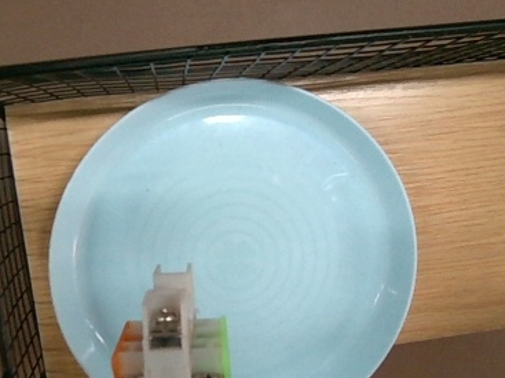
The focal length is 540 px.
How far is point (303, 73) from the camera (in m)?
0.270
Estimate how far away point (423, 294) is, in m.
0.300
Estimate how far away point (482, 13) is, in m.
0.441
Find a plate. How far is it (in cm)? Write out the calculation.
Location: (245, 180)
Edges: (61, 199), (411, 294)
Size in pixels = √((411 − 61)² + (294 − 199)²) = 363 px
Real size ≈ 18.5 cm
Depth = focal length × real size / size in pixels = 540 × 18.5 / 363 = 27.5 cm
